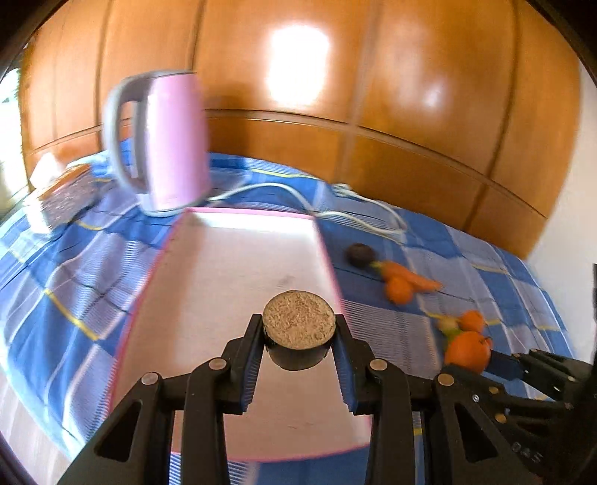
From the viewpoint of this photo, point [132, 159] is 26.1 cm away.
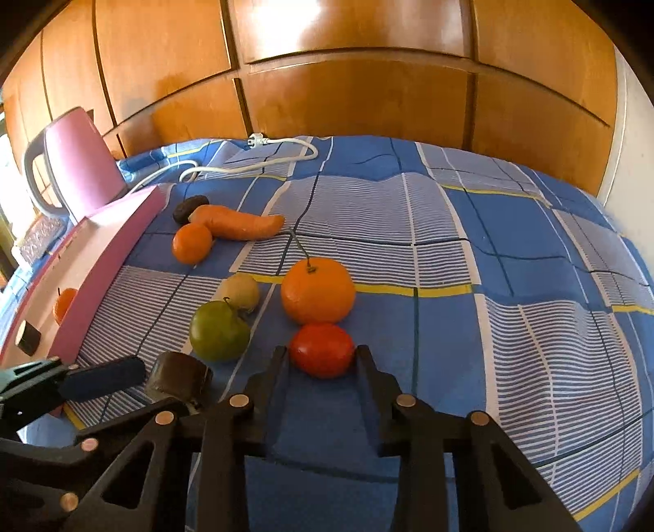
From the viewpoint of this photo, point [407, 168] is 25.1 cm away.
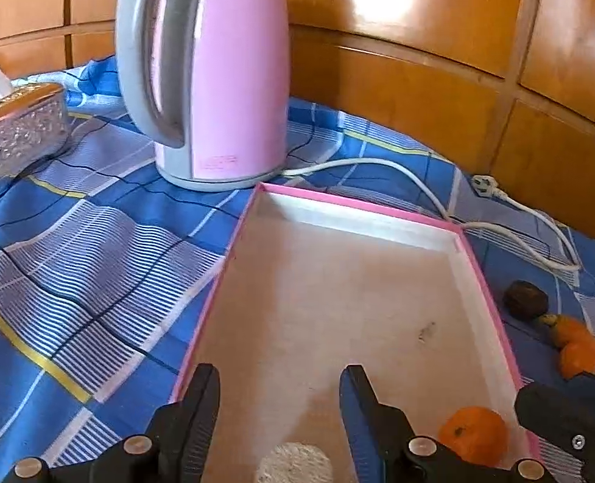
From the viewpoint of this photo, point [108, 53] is 56.7 cm away.
